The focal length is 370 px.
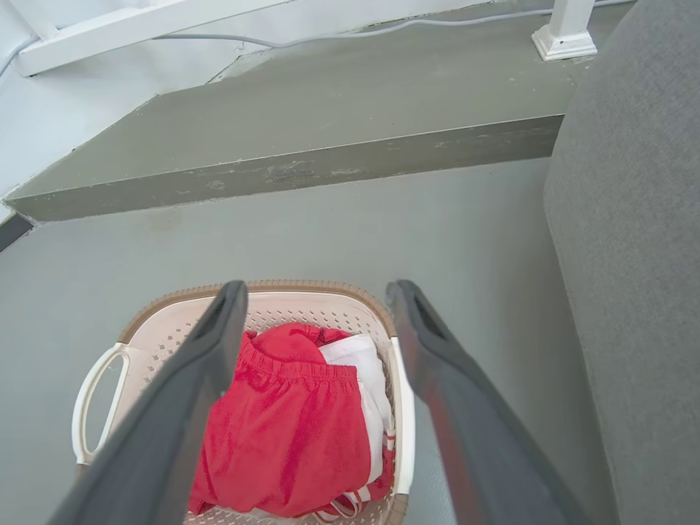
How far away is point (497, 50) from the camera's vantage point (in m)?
0.586

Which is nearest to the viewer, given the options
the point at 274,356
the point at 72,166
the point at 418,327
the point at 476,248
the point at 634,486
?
the point at 418,327

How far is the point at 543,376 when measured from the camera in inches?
15.65

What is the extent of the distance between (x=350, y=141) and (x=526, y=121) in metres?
0.234

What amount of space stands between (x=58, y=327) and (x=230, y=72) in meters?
0.586

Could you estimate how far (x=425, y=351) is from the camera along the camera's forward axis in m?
0.086

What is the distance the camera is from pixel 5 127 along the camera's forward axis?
0.560 meters

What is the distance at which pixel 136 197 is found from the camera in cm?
62.2

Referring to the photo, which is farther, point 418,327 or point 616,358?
point 616,358

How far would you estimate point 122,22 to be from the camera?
0.494 metres

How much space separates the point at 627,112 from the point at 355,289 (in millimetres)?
228

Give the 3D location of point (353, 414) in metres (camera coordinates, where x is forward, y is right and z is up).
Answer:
(0.336, 0.004, -0.140)

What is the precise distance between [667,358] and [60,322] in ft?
2.410

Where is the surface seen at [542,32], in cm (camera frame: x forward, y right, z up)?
(56.8, 29.1, 34.7)

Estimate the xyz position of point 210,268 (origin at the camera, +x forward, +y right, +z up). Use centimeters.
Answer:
(54.9, -21.8, -1.0)

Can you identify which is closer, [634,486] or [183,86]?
[634,486]

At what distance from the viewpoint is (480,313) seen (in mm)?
446

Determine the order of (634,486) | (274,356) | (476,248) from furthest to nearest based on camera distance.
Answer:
(476,248) > (274,356) > (634,486)

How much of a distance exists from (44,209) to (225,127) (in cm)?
41.5

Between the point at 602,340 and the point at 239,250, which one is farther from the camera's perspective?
the point at 239,250

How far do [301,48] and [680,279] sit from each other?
710 mm

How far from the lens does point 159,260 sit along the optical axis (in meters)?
0.575

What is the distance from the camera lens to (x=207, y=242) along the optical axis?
0.577m
